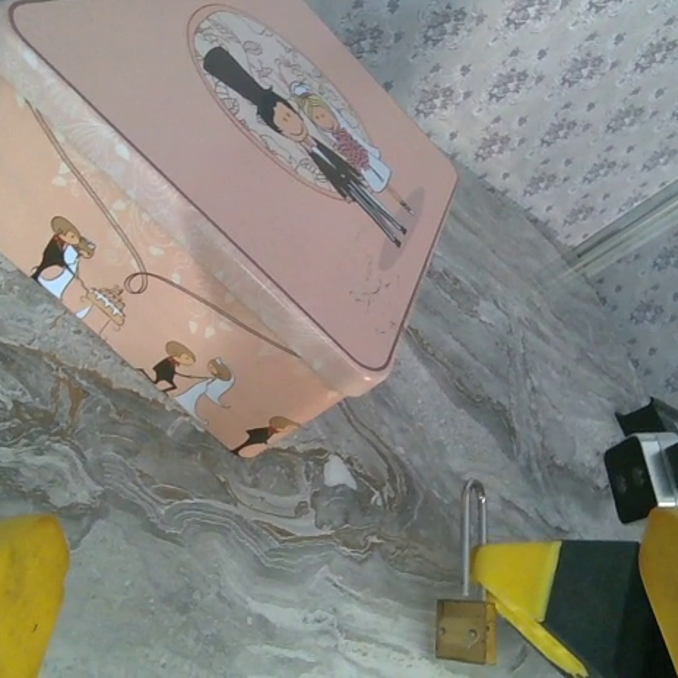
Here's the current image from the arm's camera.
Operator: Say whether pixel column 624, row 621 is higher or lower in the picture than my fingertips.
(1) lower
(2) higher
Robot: 1
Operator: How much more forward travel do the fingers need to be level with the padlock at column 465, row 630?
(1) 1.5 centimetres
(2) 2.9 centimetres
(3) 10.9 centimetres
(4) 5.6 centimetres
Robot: 3
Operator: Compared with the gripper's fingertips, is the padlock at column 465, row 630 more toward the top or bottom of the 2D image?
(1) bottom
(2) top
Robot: 1
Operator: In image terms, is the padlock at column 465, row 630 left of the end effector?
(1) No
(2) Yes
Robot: 1
